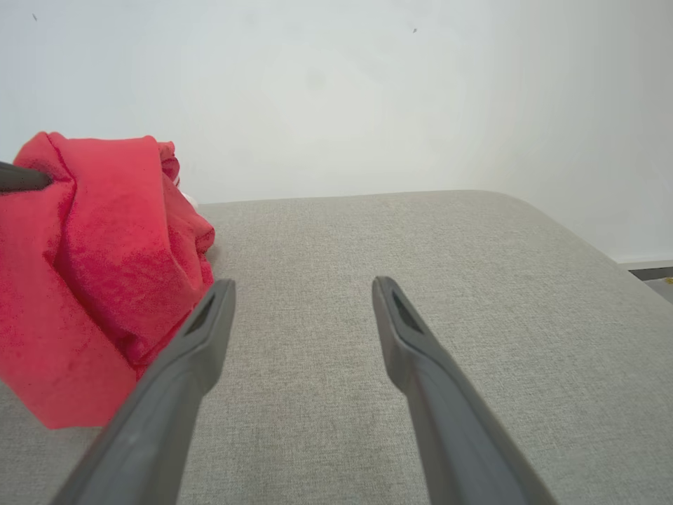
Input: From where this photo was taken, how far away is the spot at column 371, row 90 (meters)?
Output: 0.591m
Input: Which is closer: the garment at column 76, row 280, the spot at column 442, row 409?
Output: The spot at column 442, row 409
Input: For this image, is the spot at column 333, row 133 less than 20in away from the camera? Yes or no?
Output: No
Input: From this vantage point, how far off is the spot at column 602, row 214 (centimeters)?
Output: 75.4cm
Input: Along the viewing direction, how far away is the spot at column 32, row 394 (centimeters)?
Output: 14.3cm
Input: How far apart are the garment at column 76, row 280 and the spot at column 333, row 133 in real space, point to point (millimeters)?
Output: 521mm
